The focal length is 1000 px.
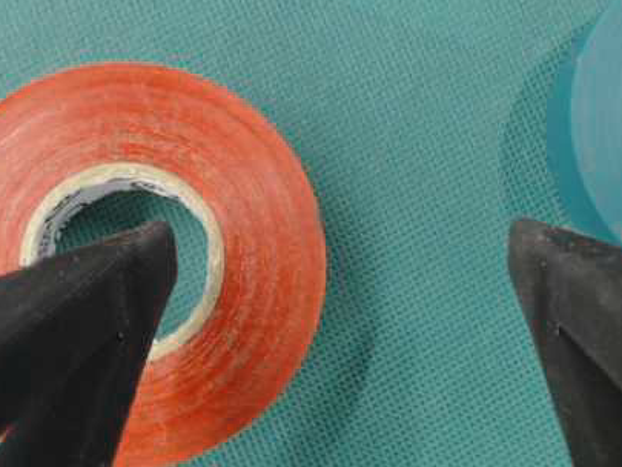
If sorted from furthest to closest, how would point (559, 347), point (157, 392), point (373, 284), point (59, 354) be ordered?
point (373, 284)
point (157, 392)
point (559, 347)
point (59, 354)

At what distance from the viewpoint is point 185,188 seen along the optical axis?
7.32 inches

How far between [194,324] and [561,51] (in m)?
0.098

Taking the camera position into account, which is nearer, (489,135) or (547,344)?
(547,344)

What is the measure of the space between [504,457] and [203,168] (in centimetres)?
8.4

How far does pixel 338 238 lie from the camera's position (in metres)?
0.205

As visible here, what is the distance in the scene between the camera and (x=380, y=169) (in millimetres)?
207

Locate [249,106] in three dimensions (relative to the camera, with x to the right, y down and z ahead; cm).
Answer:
(-1.2, -2.4, 18.8)

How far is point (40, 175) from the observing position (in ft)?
0.605

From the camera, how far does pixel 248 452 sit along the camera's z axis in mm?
200

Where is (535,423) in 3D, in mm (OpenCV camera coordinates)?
(46, 39, 203)

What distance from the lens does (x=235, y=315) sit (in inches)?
7.24

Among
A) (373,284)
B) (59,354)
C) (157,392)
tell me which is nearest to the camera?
(59,354)

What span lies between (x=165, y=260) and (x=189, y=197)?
0.029 meters

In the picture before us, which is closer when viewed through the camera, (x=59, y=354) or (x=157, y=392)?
(x=59, y=354)

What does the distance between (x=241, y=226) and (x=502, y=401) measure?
0.066 m

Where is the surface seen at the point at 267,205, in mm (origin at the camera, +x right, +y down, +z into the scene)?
(-8, -5, 186)

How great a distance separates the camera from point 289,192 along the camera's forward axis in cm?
18.6

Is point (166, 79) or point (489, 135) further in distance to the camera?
point (489, 135)

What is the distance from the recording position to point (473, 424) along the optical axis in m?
0.203

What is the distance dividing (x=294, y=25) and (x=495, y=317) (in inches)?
2.91

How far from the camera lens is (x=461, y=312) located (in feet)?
0.672
